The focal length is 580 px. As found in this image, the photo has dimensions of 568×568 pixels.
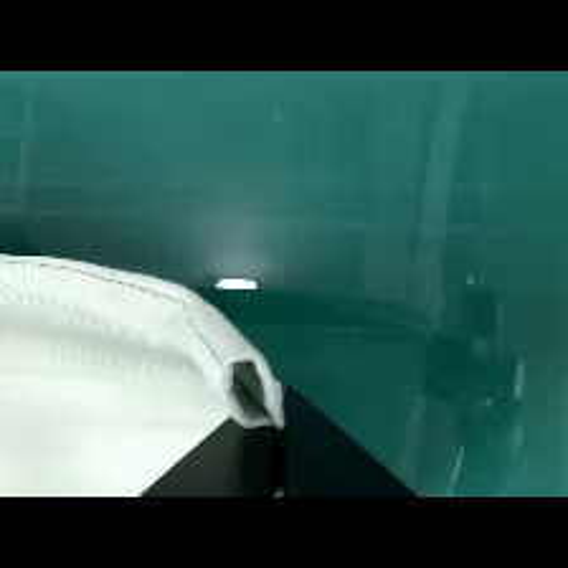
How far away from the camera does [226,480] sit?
0.109 meters

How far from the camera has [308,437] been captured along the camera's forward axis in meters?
0.131

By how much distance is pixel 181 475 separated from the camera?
0.110 m
